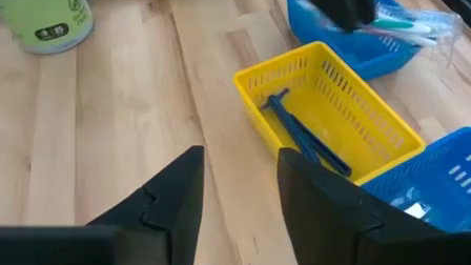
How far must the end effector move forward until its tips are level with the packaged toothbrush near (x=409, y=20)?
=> 283mm
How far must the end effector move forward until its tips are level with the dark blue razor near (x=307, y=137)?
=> 219mm
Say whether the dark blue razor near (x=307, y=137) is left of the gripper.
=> no
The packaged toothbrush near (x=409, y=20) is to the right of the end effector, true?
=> yes
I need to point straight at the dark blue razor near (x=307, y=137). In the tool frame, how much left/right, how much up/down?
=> right 83mm; down 103mm
